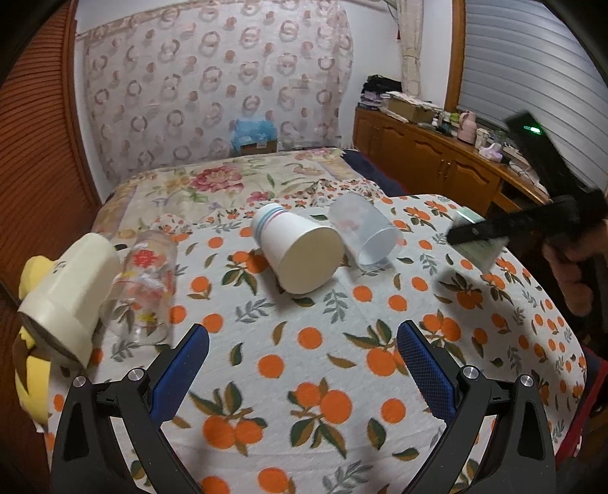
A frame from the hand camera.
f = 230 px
Query: does the spot at pixel (305, 72) sit further than 0.8 m away from the lens
Result: yes
Query: In this image, which is closer: the spot at pixel (453, 158) or the spot at pixel (301, 116)? Tell me briefly.
Result: The spot at pixel (453, 158), I think.
Query: Which is the closer of the two, the spot at pixel (144, 355) or the spot at pixel (420, 180)? Tell me briefly.
Result: The spot at pixel (144, 355) is nearer.
Query: Find the distance between the spot at pixel (453, 158) and the spot at pixel (418, 79). Tell me briefly.
Result: The distance is about 1.01 m.
